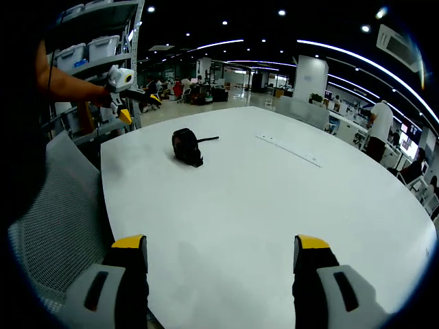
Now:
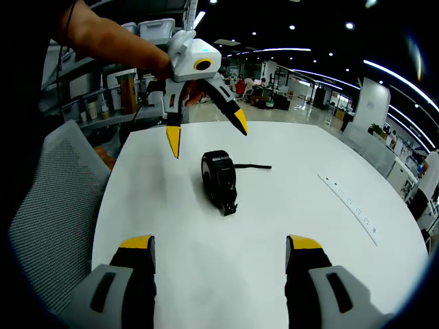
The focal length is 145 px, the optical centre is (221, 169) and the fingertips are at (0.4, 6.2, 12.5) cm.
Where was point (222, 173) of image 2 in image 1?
[189, 139]
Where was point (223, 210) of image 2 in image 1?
[194, 165]
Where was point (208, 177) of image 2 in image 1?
[180, 145]
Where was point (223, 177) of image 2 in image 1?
[190, 141]
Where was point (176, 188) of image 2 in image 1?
[158, 164]
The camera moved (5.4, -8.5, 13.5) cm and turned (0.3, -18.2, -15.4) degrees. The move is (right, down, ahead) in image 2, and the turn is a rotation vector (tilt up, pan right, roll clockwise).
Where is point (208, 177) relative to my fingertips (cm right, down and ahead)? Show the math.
Match in image 1: (180, 145)
Lens distortion: small
With the camera's turn undone = (180, 145) rotated by (-0.3, 18.2, 15.4) degrees = (234, 143)
Disparity in y = 143 - 177 = -34 px
Pixels from centre = 143 - 169 = -26 px
Depth = (focal length * move down - pixels from centre * move ahead) / disparity = (145 * (-8.5) - (-26) * 13.5) / (-34) = (-1232.5 - (-351)) / (-34) = -881.5 / (-34) = 25.9 cm
Right of the camera = (x - centre x) * depth / focal length = (208 - 221) * 25.9 / 145 = -2.3 cm
Down from the camera = (y - centre y) * depth / focal length = (177 - 169) * 25.9 / 145 = 1.4 cm
Offset = (right, down, depth) - fingertips = (-2.3, 1.4, 25.9) - (0.4, 6.2, 12.5) = (-2.7, -4.8, 13.4) cm
Between the fingers? no
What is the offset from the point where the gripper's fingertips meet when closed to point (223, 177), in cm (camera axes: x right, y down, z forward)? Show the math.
Match in image 1: (190, 141)
Lens distortion: small
With the camera's turn undone = (190, 141) rotated by (-0.3, 18.2, 15.4) degrees = (244, 141)
Disparity in y = 141 - 177 = -36 px
Pixels from centre = 141 - 169 = -28 px
Depth = (focal length * move down - pixels from centre * move ahead) / disparity = (145 * (-8.5) - (-28) * 13.5) / (-36) = (-1232.5 - (-378)) / (-36) = -854.5 / (-36) = 23.7 cm
Right of the camera = (x - centre x) * depth / focal length = (223 - 221) * 23.7 / 145 = 0.3 cm
Down from the camera = (y - centre y) * depth / focal length = (177 - 169) * 23.7 / 145 = 1.3 cm
Offset = (right, down, depth) - fingertips = (0.3, 1.3, 23.7) - (0.4, 6.2, 12.5) = (-0.1, -4.9, 11.2) cm
Between the fingers? no
